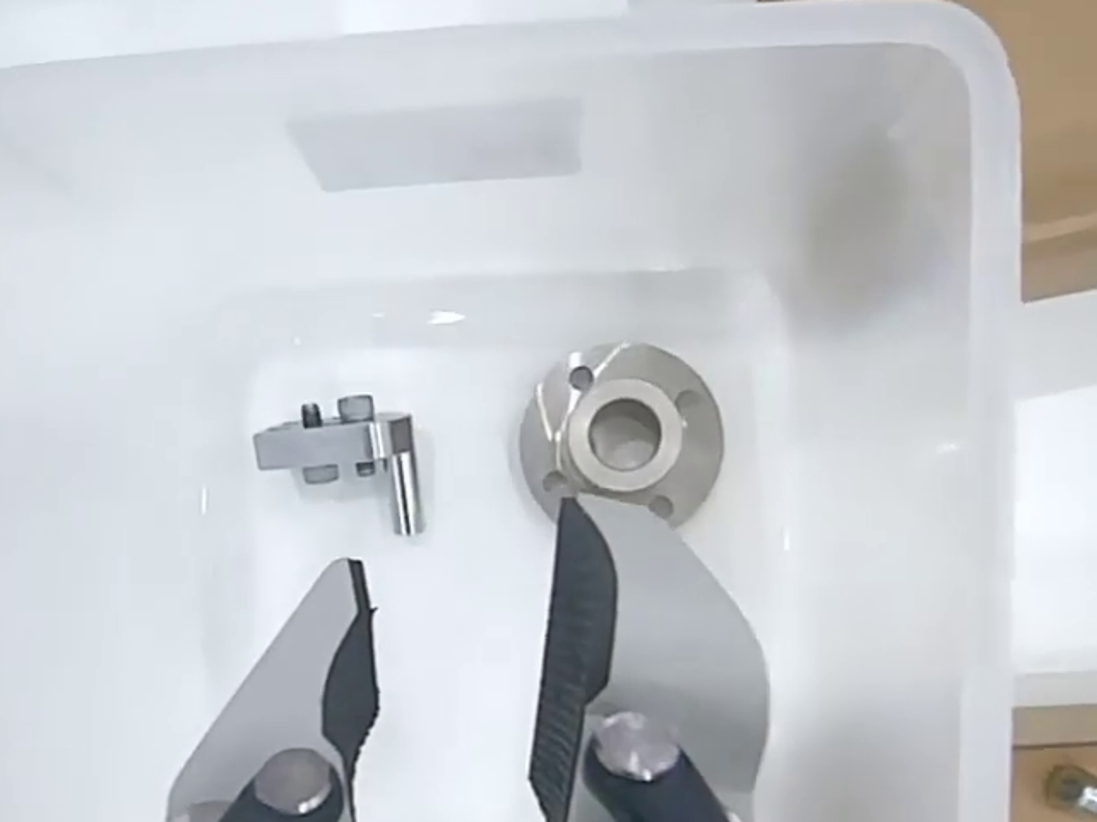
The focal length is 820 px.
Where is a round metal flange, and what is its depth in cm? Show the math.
Position in the image: (620, 418)
Endpoints: (522, 421), (723, 438)
Size in pixels = sqrt((723 - 522)**2 + (438 - 421)**2) = 202 px
Real size ~ 5.7 cm
Depth = focal length * real size / size in pixels = 820 * 5.7 / 202 = 23.1 cm
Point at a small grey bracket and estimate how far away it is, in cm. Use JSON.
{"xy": [353, 437], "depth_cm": 23.5}
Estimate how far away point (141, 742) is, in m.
0.249
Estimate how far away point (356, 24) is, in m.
0.246
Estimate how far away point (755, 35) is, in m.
0.142
